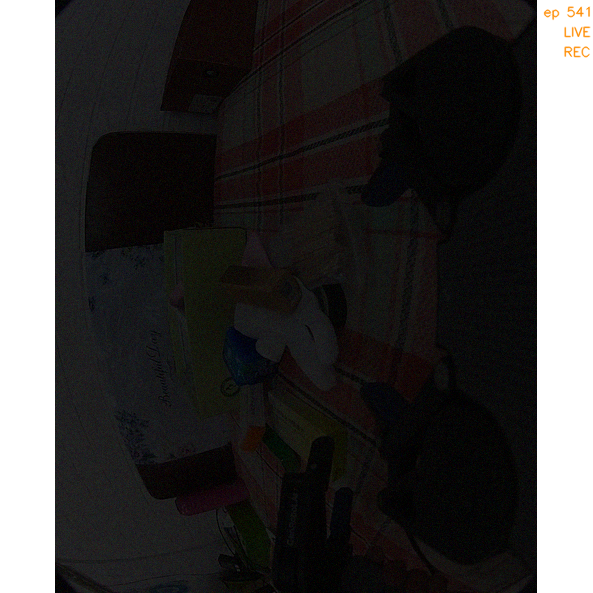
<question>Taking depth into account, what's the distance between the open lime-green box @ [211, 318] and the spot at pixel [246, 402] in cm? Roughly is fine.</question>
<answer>12 cm</answer>
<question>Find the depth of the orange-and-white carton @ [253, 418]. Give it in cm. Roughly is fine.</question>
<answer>29 cm</answer>
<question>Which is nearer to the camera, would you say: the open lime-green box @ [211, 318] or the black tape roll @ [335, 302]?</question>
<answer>the black tape roll</answer>
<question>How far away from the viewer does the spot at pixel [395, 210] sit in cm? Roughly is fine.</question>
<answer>17 cm</answer>
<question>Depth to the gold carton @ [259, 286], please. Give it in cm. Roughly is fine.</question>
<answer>23 cm</answer>
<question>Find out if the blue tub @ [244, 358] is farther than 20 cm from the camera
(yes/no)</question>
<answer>yes</answer>
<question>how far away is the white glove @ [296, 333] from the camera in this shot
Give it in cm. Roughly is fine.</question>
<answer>23 cm</answer>
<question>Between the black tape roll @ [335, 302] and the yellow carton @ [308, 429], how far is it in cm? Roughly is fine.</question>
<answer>13 cm</answer>
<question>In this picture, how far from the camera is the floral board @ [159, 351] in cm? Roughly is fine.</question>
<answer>47 cm</answer>
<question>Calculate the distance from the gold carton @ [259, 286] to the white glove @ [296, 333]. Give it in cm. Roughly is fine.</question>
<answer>5 cm</answer>
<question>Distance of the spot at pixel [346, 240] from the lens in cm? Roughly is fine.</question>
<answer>19 cm</answer>
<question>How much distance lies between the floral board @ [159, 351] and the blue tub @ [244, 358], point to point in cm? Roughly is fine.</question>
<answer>28 cm</answer>
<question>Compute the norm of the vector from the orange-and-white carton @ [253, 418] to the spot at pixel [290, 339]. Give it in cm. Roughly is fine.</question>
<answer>12 cm</answer>
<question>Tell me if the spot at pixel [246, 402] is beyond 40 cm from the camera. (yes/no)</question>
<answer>no</answer>
